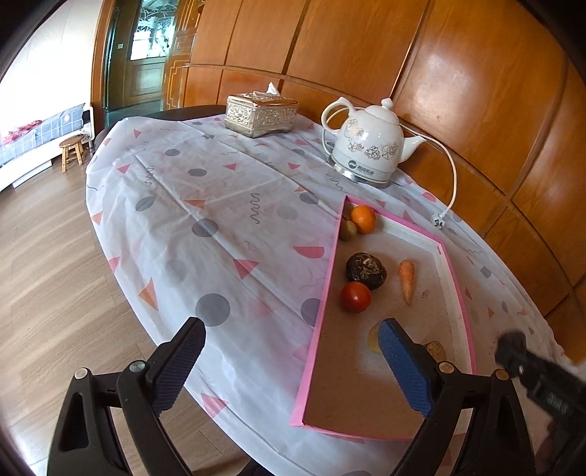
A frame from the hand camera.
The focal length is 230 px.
The estimated depth of point (169, 383) from the camera is 0.067 m.
Of point (178, 353) and point (122, 334), the shallower in depth is point (178, 353).
Relative to the camera, point (288, 342) sits at a depth of 0.176 m.
Point (349, 298) has a depth from the camera of 0.198 m.
The distance between the lens and point (423, 111) is 0.396 m.
The range from the camera to point (234, 335) is 0.170 m.
The distance from point (288, 342) to point (122, 334) is 0.714 m.
